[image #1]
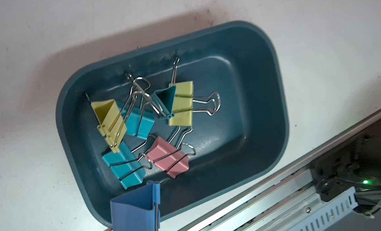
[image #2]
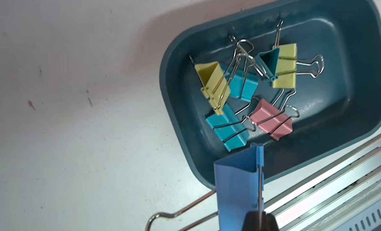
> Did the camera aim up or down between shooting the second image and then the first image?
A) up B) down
A) up
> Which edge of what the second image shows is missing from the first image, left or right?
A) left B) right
A) left
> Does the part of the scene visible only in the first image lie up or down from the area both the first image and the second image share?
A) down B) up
B) up
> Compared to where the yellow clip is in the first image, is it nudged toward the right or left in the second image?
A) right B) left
A) right
